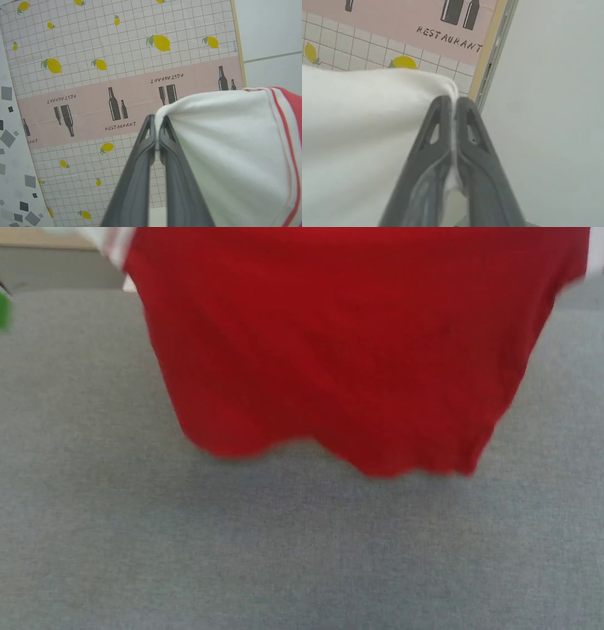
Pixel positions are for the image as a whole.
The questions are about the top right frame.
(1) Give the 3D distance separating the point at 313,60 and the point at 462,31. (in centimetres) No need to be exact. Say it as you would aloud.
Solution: Forty-two centimetres
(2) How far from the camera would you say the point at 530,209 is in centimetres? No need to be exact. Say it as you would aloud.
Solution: One hundred eleven centimetres
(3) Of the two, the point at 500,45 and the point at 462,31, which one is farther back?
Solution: The point at 500,45
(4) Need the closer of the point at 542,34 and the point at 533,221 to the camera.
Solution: The point at 542,34
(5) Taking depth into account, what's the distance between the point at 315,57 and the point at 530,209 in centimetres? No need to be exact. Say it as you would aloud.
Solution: Eighty-six centimetres
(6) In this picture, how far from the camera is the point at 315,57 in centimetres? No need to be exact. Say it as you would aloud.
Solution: Eighty-four centimetres
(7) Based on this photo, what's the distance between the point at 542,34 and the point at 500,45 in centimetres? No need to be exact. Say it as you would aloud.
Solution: Twelve centimetres
